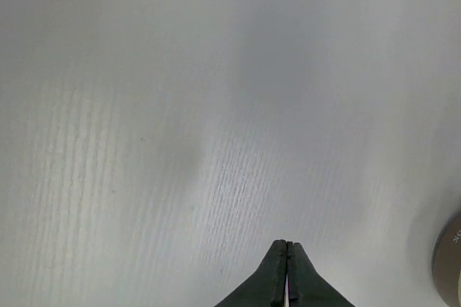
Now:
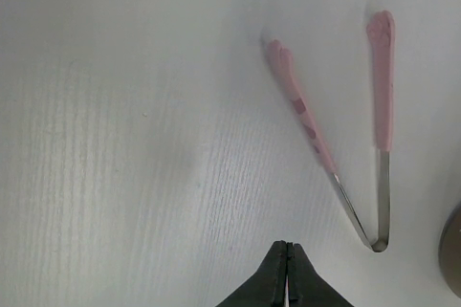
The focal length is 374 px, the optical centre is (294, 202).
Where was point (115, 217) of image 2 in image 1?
[109, 237]
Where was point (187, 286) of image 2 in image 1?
[177, 306]
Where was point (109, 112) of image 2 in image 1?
[109, 136]
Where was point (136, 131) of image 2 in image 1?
[134, 155]
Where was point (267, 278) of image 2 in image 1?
on the gripper
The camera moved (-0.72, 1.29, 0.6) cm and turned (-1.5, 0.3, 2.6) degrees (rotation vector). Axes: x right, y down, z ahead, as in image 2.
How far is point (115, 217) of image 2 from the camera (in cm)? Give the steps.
Match in image 1: (109, 237)
Lens distortion: small
With the camera's turn undone = (109, 237) rotated by (1.5, -0.3, -2.6) degrees = (109, 236)
Disparity in y = 236 - 217 = 19 px
Pixels from centre = 236 - 202 = 34 px
Depth = (focal length · move down - pixels from centre · move ahead) / disparity = (374 · 1.29 - 34 · 0.6) / 19 = (482.46 - 20.4) / 19 = 462.06 / 19 = 24.3 cm
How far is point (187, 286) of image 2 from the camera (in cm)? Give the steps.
Match in image 1: (177, 306)
Lens distortion: small
With the camera's turn undone = (177, 306) rotated by (1.5, -0.3, -2.6) degrees = (180, 301)
Disparity in y = 301 - 286 = 15 px
Pixels from centre = 301 - 202 = 99 px
Depth = (focal length · move down - pixels from centre · move ahead) / disparity = (374 · 1.29 - 99 · 0.6) / 15 = (482.46 - 59.4) / 15 = 423.06 / 15 = 28.2 cm
